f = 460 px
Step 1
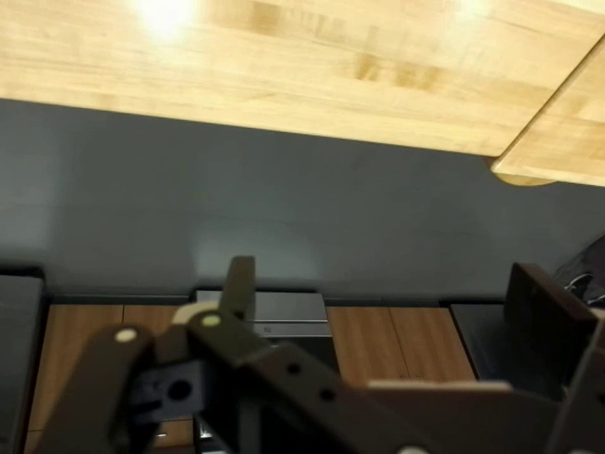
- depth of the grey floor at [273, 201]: 6.2 ft
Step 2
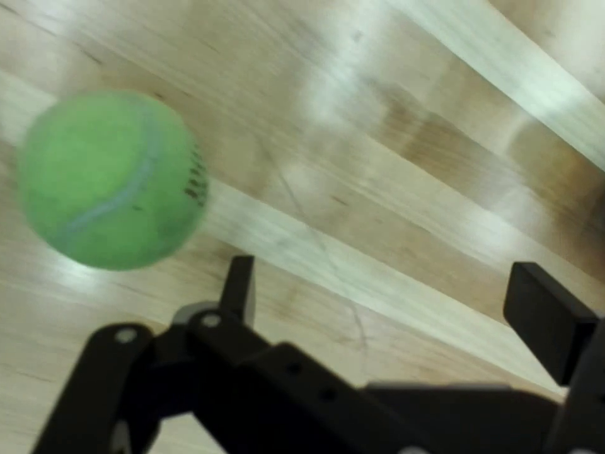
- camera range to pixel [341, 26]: 0.7 ft
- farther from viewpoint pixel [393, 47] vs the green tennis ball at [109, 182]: Pixel [393, 47]
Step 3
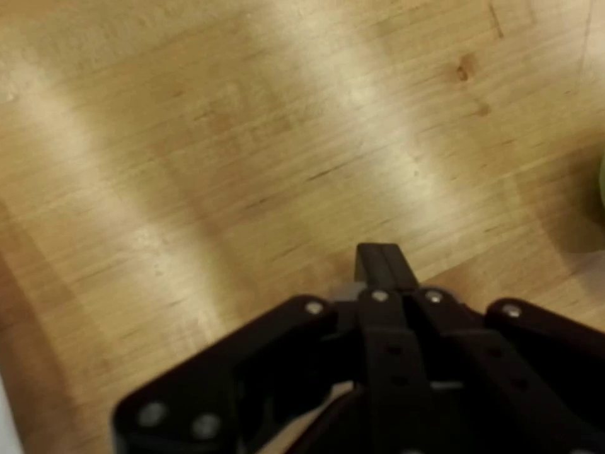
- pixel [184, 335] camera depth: 0.6 ft
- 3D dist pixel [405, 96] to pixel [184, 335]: 0.4 ft
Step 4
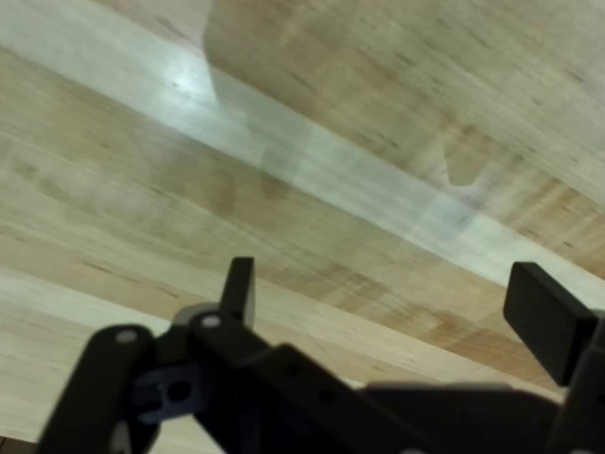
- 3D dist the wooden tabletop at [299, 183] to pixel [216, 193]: 0.1 ft
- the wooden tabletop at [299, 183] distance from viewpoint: 0.5 ft
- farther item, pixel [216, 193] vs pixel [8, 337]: Pixel [8, 337]
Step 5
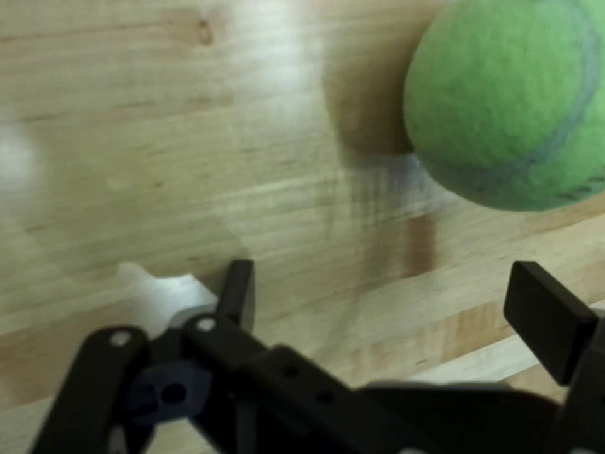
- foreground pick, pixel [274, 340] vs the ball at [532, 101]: The ball at [532, 101]
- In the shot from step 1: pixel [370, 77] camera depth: 1.4 ft
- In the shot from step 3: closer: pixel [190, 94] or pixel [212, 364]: Pixel [212, 364]
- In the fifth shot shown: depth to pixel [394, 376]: 0.7 ft
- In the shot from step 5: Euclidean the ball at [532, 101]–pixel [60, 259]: 0.4 ft
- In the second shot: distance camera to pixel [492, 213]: 0.8 ft
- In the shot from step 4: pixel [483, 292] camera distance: 0.7 ft
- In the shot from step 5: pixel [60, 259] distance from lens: 0.4 ft
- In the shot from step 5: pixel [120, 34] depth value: 0.4 ft
